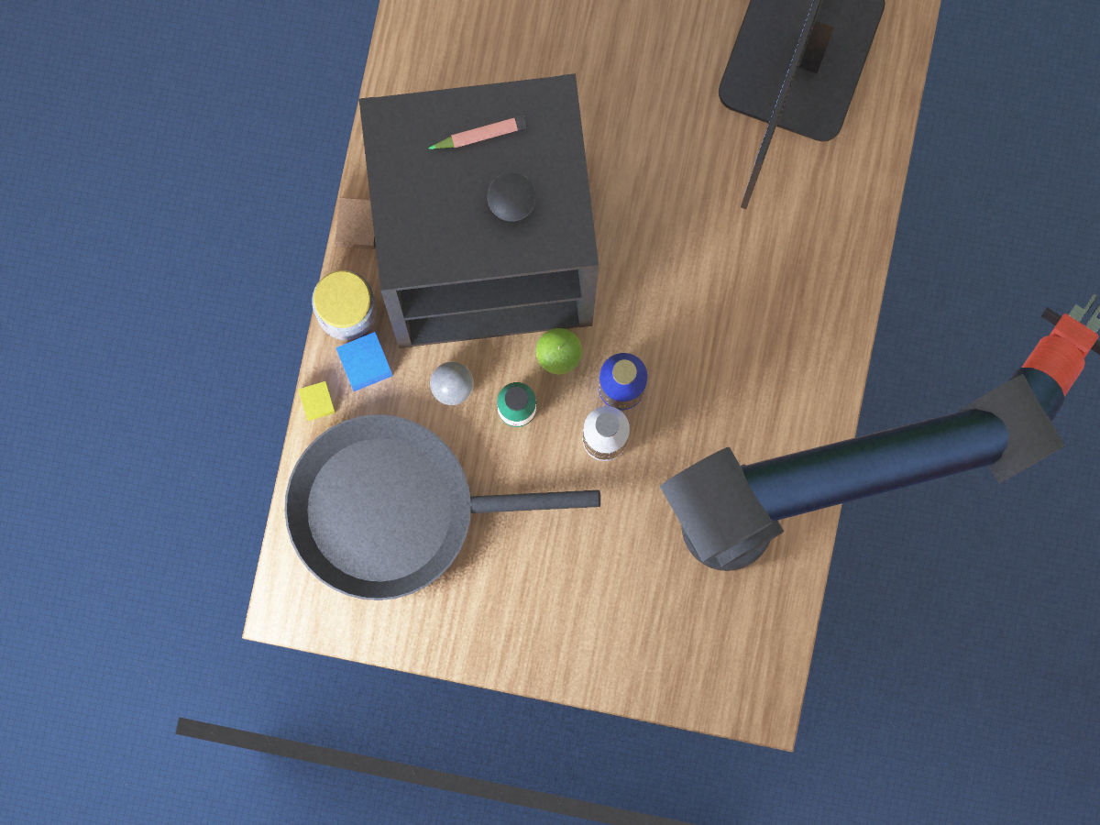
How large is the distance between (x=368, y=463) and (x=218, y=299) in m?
0.847

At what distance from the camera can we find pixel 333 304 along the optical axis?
14.186ft

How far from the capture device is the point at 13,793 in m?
5.089

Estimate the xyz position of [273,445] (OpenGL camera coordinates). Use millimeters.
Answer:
(-419, -51, -5149)

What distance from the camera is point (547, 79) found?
12.970 feet

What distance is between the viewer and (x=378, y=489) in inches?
173.37

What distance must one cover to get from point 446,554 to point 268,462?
83.7cm

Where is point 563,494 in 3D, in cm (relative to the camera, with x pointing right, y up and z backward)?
(1.7, -10.5, -434.2)

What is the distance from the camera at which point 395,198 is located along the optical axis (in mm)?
3937

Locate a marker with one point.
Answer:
(483,133)

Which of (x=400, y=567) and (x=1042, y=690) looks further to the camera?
(x=1042, y=690)

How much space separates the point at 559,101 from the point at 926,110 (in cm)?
138.5

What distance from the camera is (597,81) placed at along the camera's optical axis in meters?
4.470

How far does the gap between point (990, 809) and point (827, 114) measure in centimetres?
121.1

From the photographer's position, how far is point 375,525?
439.8cm

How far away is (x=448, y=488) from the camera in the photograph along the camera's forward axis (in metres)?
4.401

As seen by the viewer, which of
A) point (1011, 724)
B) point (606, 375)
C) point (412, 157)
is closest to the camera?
point (412, 157)

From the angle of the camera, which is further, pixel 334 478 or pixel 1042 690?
pixel 1042 690

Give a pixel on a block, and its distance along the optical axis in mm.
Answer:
(364, 361), 4372 mm
